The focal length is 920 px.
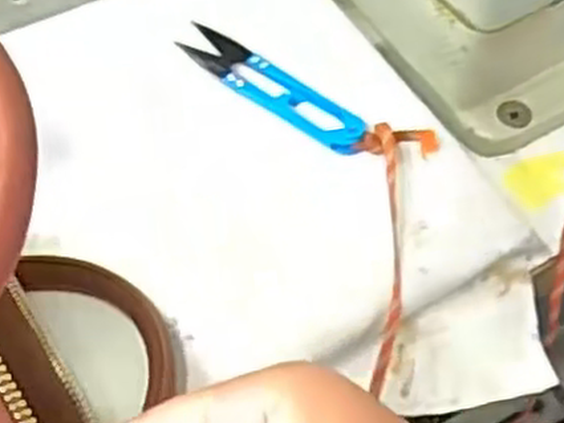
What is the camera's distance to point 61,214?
38.0cm

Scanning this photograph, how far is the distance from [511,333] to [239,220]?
4.86 inches

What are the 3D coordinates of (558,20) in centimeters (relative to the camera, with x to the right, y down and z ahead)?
(12.2, -8.4, 41.0)

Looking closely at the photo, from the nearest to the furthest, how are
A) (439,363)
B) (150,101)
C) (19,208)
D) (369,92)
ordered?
(19,208) < (439,363) < (150,101) < (369,92)

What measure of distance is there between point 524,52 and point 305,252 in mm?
136

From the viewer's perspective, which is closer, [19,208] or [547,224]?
[19,208]

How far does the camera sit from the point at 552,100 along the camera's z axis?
0.423 metres

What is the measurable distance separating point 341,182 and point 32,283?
0.133m

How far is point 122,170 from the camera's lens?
1.291 ft

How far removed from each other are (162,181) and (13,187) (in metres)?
0.184

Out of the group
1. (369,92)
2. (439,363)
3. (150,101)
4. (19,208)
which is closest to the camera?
(19,208)

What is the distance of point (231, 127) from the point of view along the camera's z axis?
0.404 meters

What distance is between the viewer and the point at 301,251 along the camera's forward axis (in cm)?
37.5

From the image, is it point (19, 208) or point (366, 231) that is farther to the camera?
point (366, 231)

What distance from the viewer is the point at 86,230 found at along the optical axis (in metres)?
0.379

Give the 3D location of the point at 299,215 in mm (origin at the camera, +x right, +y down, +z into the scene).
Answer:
(7, 2, 384)

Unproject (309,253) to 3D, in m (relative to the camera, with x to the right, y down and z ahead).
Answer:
(0.011, 0.018, 0.374)

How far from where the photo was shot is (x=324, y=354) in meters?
0.344

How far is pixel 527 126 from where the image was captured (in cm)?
42.0

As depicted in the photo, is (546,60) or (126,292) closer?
(126,292)

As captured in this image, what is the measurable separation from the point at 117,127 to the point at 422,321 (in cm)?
15.5

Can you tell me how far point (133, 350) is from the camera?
0.336m

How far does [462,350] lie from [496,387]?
0.80 inches
